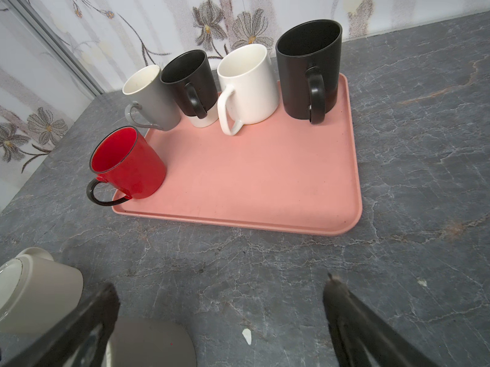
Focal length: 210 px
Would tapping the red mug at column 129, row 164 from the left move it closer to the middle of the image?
yes
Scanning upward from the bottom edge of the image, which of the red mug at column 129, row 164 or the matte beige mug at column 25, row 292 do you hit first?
the matte beige mug
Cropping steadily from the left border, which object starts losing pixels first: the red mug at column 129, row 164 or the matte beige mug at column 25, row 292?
the matte beige mug
